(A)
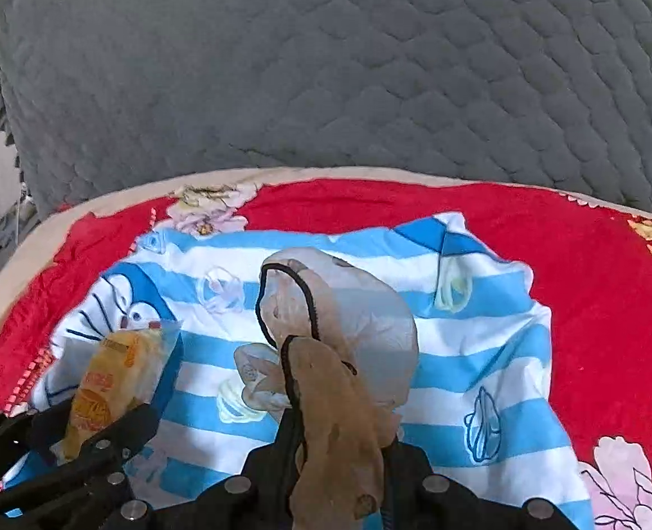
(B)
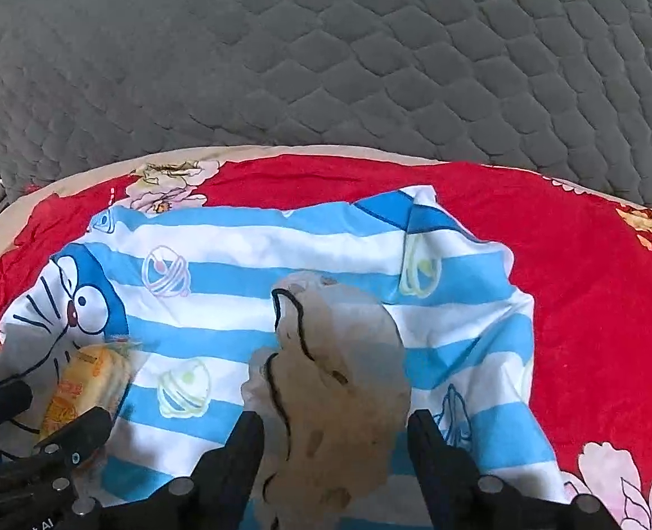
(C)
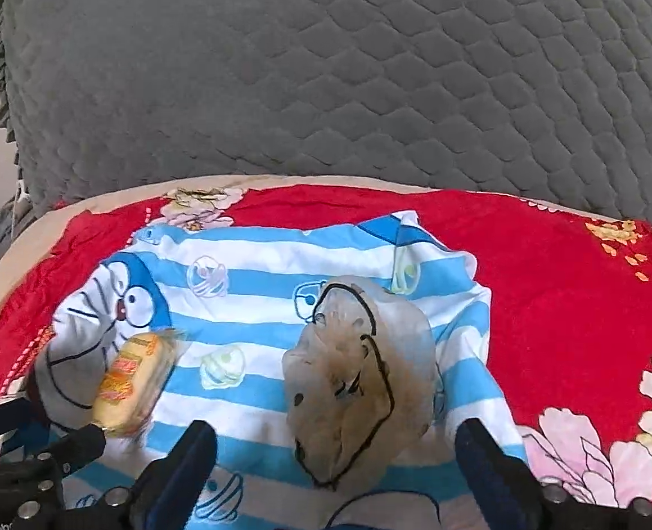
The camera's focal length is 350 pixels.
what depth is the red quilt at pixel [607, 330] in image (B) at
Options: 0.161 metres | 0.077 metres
0.161 metres
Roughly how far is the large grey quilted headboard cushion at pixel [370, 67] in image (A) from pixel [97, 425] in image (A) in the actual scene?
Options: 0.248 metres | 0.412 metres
0.412 metres
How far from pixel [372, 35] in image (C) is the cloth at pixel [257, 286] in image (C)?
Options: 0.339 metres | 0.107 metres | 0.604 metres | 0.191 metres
0.339 metres
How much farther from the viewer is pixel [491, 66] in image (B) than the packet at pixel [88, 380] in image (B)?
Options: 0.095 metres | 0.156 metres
0.156 metres
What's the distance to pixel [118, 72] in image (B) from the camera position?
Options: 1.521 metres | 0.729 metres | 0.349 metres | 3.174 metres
0.349 metres
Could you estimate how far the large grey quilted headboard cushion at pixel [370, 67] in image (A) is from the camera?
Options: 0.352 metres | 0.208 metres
0.352 metres
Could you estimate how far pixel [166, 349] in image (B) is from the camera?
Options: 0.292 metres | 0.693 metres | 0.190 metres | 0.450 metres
0.190 metres
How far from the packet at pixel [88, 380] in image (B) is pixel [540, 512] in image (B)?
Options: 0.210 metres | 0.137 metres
0.210 metres
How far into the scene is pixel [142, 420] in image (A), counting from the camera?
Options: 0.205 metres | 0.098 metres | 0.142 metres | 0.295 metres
0.142 metres
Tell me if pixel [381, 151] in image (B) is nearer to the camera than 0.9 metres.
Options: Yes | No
Yes
